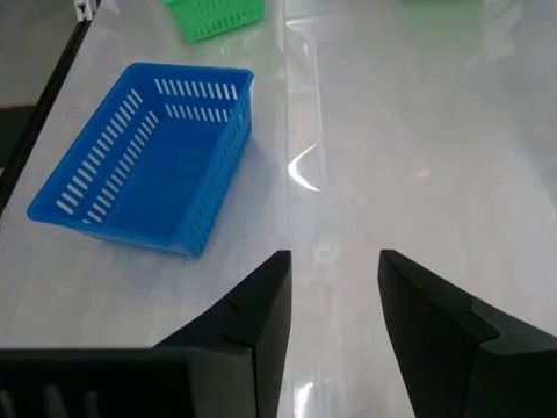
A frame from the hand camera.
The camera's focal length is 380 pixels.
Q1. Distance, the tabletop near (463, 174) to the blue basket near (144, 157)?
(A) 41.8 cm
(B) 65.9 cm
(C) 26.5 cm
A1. C

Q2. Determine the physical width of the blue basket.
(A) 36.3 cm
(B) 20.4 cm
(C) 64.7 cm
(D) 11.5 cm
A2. D

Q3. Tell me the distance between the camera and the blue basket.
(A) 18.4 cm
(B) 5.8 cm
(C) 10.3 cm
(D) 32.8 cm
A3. D

